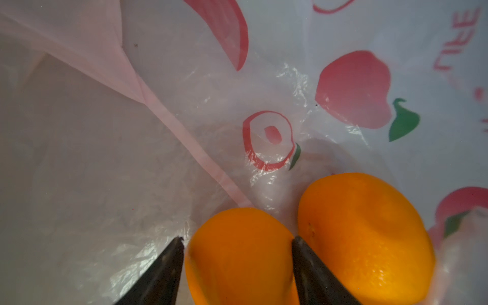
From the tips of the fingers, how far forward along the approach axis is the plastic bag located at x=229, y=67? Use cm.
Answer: Approximately 8.4 cm.
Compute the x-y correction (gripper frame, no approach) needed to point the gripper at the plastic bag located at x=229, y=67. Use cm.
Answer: Left: 0.5 cm, then up: 8.2 cm.
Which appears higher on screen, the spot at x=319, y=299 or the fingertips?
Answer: The fingertips.
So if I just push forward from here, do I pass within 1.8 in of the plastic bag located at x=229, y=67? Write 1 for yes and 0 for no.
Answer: 0
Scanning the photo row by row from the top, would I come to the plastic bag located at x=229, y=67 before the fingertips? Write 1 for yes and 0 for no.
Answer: 1.
